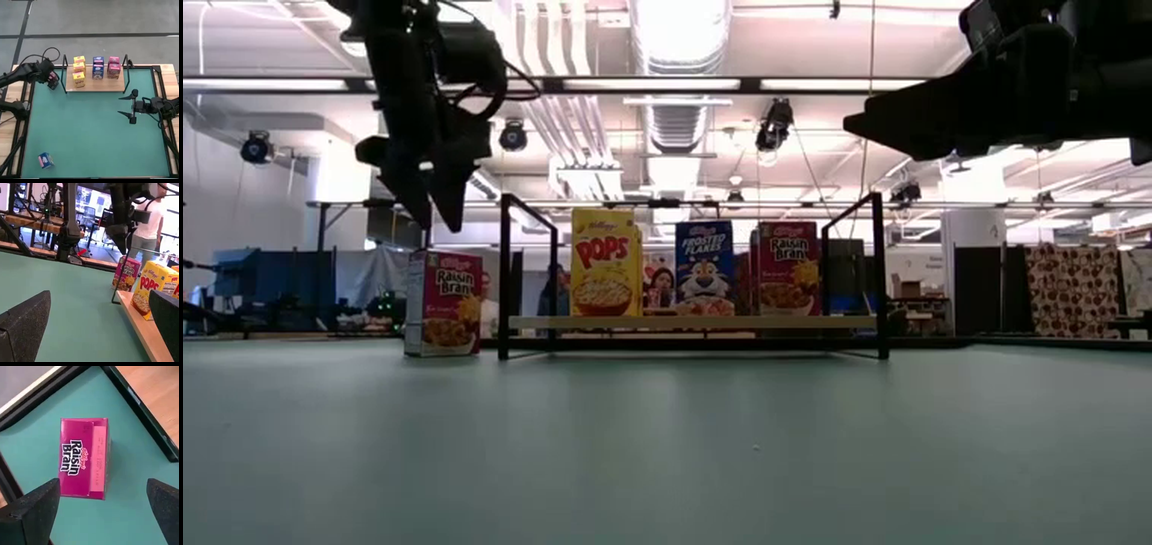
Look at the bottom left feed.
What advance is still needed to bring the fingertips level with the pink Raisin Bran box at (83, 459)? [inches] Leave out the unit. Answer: 1.2
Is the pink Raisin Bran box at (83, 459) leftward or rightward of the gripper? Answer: left
